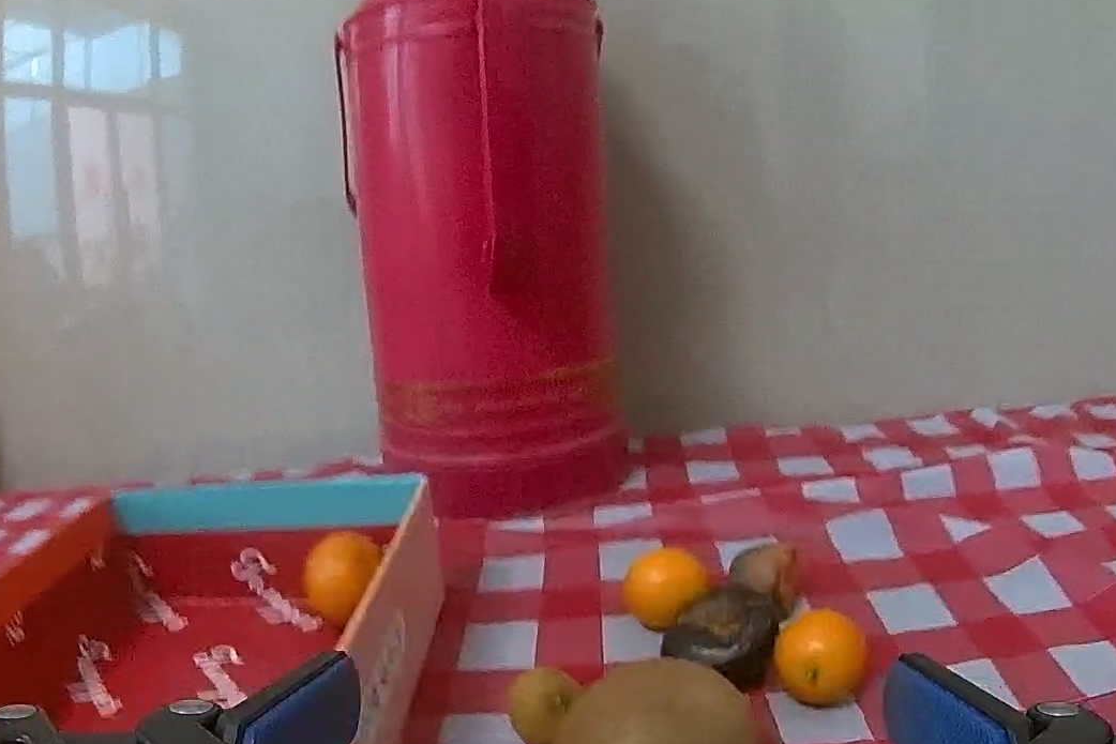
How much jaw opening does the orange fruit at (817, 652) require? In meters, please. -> 0.032
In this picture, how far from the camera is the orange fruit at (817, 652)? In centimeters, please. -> 25.0
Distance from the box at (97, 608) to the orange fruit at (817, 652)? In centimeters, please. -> 31.0
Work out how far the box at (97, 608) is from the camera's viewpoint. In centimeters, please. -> 30.6
